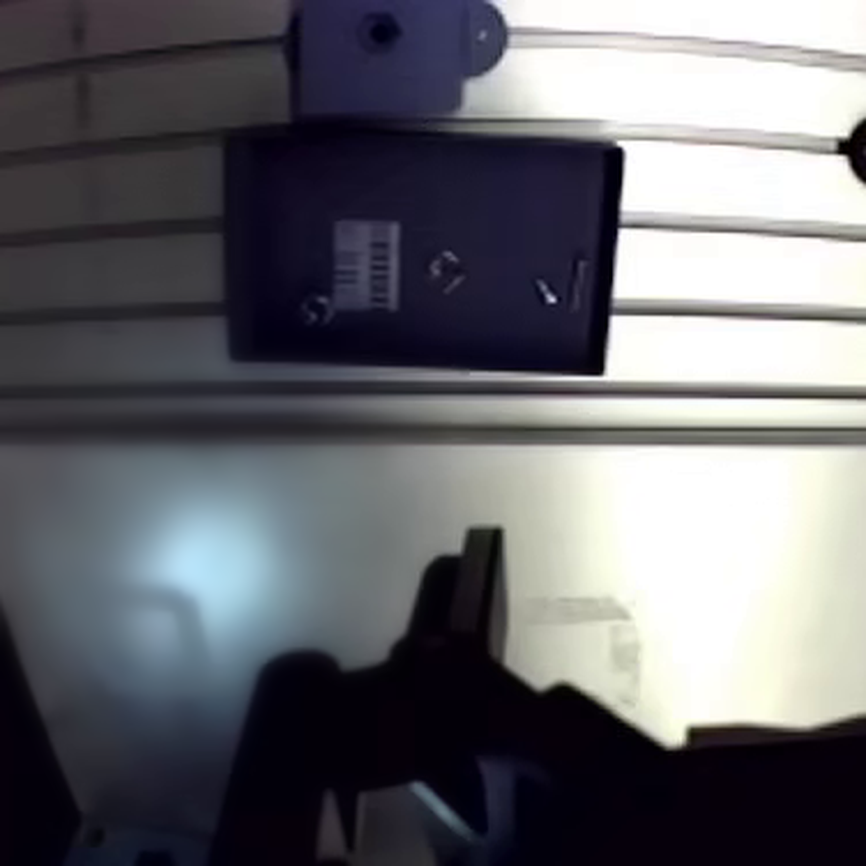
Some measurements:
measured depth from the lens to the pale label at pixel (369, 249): 46.8cm.
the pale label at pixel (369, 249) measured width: 3.8cm.
